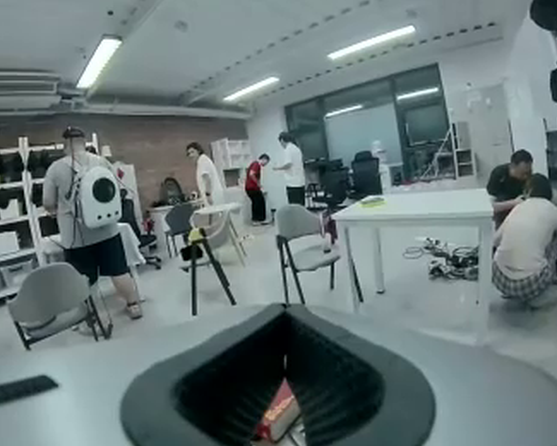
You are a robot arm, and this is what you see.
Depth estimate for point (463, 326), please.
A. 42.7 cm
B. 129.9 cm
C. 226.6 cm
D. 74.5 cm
B
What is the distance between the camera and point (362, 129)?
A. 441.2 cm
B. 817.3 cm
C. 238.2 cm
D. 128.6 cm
A
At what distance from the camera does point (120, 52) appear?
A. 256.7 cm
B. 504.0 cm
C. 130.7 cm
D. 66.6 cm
A
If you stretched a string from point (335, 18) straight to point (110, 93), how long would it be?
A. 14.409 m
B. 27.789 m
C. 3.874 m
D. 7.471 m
C
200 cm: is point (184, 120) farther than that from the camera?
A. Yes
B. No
A
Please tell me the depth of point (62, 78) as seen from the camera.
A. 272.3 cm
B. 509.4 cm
A
